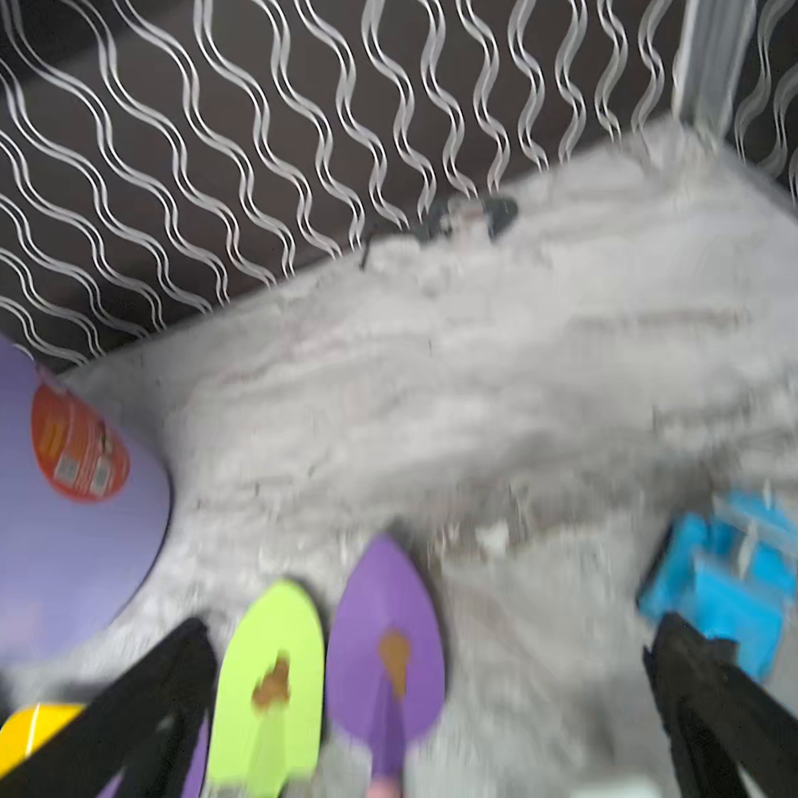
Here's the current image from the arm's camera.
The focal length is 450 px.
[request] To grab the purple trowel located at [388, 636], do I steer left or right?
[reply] Left.
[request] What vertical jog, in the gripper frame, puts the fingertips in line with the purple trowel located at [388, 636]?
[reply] 14.8 cm down.
